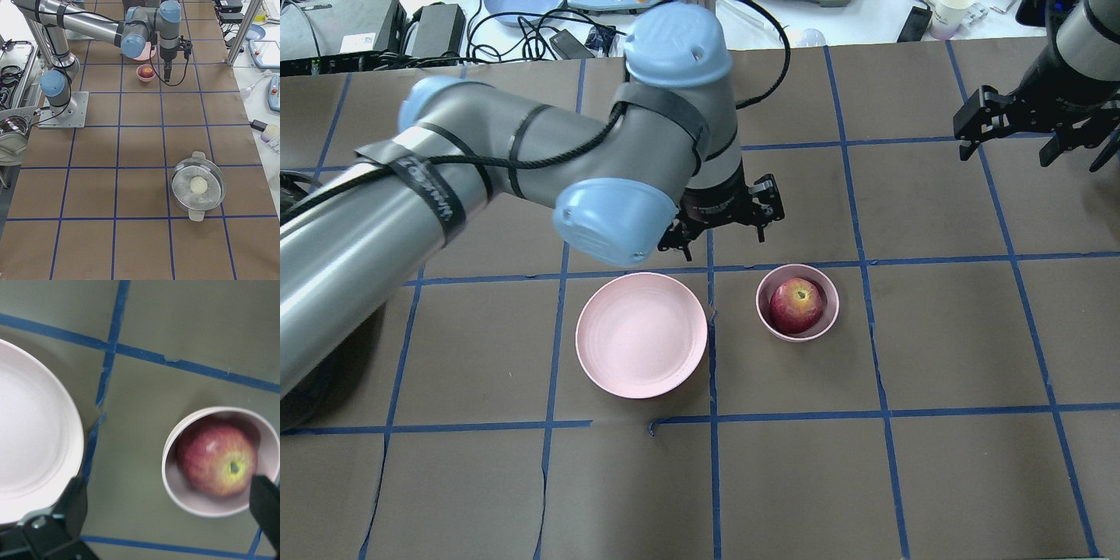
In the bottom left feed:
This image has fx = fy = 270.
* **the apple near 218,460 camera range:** 24.6 centimetres.
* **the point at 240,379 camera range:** 29.2 centimetres.
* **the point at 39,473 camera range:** 29.9 centimetres.
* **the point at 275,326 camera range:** 27.7 centimetres.
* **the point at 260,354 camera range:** 28.5 centimetres.
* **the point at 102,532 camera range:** 33.8 centimetres.
